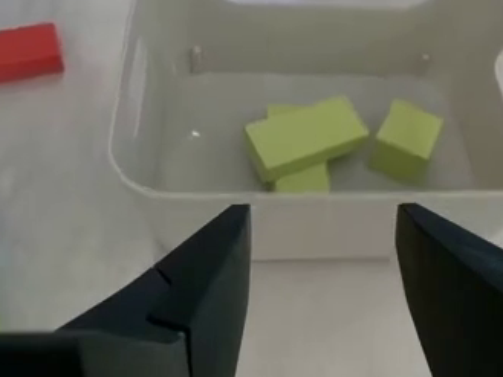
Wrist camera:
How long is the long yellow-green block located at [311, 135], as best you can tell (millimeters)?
Estimated 63 mm.
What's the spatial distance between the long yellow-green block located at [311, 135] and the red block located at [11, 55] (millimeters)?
Looks like 185 mm.
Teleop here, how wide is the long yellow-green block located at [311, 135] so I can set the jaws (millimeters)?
About 31 mm.
